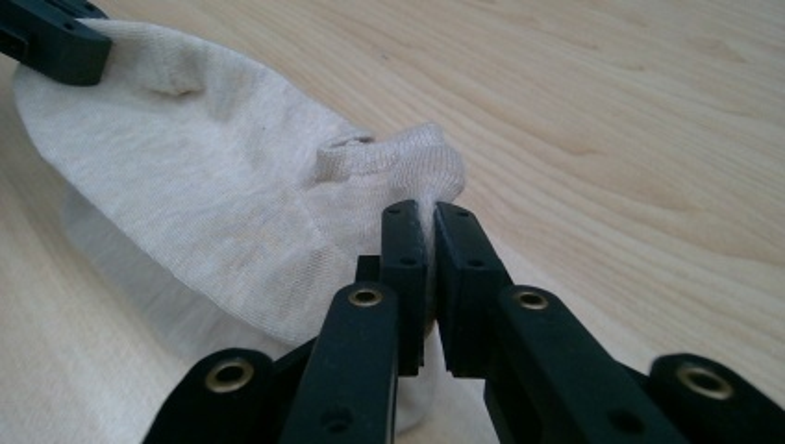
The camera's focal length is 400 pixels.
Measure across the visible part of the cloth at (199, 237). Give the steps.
Physical span ≈ 10.7 cm
Endpoints: (163, 335), (262, 67)
Span in the image = √((262 − 163)² + (335 − 67)²) = 286 px
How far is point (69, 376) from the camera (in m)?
0.134
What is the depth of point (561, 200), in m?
0.189
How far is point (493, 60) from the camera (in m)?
0.257
